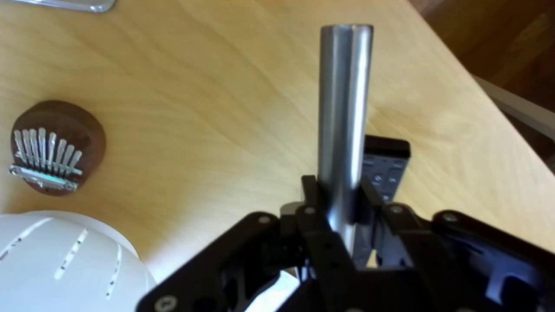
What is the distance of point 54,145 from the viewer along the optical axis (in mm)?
210

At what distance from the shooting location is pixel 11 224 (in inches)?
7.88

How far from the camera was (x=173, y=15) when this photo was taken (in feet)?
0.66

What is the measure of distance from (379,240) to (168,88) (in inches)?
6.81

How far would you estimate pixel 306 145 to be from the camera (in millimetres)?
259

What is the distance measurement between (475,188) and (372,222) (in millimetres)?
218

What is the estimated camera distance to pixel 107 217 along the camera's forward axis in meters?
0.28

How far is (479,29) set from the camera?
99.4cm

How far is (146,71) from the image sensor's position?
0.711ft

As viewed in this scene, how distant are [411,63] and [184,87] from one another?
164 millimetres

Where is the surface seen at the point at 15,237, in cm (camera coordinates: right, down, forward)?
(-15.6, 4.7, 18.8)

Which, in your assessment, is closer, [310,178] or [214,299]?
[214,299]

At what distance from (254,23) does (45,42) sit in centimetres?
13.2

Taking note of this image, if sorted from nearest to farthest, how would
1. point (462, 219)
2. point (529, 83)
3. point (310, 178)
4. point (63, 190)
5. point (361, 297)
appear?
point (361, 297)
point (462, 219)
point (310, 178)
point (63, 190)
point (529, 83)

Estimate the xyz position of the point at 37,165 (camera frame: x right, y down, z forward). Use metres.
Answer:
(-0.165, 0.005, 0.218)

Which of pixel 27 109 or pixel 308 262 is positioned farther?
pixel 27 109

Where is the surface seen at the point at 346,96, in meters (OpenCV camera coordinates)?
(0.027, -0.025, 0.131)

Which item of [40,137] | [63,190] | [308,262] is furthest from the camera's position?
[63,190]

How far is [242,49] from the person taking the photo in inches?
8.48

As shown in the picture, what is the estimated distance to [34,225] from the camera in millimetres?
205

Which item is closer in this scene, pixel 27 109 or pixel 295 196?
pixel 27 109

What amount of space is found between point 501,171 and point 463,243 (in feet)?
0.75

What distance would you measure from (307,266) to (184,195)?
19.5 cm
